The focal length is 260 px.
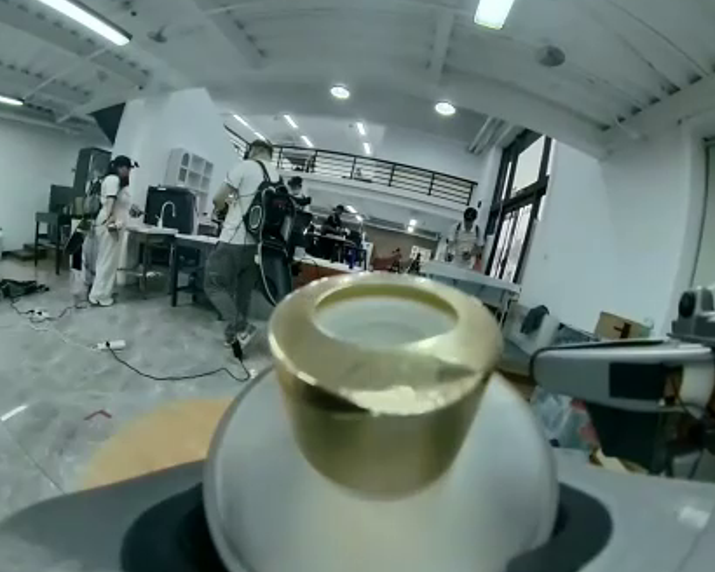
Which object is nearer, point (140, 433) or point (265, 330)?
point (140, 433)

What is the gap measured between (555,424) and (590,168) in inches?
106.78

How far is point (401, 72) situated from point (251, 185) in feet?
5.75

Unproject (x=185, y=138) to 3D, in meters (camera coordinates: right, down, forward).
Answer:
(-2.901, -2.552, 3.818)

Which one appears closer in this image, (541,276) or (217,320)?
(217,320)

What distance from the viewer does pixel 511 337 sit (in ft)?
9.75

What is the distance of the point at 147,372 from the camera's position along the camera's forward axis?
132.8 centimetres

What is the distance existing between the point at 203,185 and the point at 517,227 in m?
5.94

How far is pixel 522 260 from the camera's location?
3912 mm

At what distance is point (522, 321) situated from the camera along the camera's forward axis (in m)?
2.79

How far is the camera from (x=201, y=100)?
378.2 cm

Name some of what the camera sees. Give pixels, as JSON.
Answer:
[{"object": "small container", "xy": [381, 440]}]

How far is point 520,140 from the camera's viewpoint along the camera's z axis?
488.1cm

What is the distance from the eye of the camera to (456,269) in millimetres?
2880

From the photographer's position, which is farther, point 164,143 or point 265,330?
point 164,143

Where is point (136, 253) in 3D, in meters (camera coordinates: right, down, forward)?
(-2.866, -0.481, 2.902)

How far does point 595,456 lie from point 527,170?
4.95 meters

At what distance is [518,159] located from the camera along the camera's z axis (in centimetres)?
489.7
